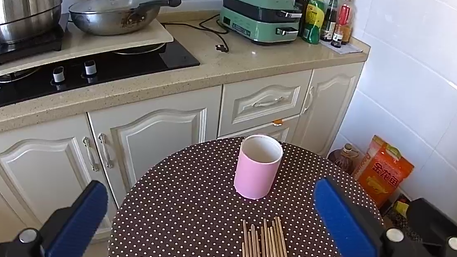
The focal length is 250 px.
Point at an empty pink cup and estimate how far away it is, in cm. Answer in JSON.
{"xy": [257, 173], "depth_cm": 44.7}
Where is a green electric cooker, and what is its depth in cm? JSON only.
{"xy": [259, 15], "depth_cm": 88.3}
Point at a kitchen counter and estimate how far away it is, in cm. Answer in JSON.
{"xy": [216, 73], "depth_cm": 74.1}
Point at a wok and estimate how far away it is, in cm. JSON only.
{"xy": [117, 15], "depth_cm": 65.5}
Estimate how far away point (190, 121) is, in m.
0.793
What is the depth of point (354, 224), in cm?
7.7
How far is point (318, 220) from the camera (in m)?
0.449
